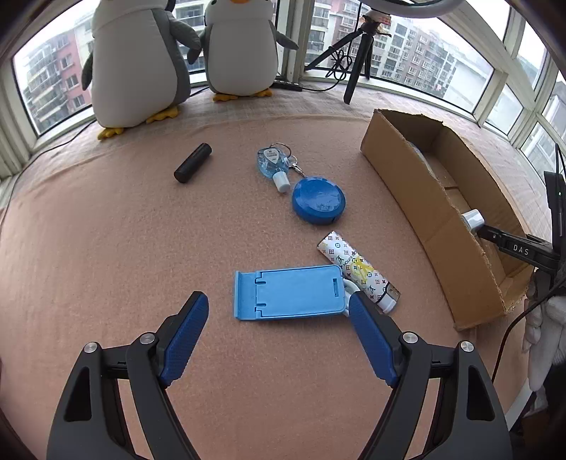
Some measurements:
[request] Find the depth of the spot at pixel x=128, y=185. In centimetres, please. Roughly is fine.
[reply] 20
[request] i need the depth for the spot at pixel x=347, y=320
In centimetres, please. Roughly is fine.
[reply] 15
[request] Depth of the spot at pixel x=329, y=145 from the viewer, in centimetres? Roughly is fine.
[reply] 25
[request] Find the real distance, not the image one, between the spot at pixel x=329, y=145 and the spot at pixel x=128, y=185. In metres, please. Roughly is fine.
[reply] 0.25
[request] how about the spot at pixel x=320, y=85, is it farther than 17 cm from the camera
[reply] yep
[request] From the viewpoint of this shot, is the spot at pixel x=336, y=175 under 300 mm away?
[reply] yep
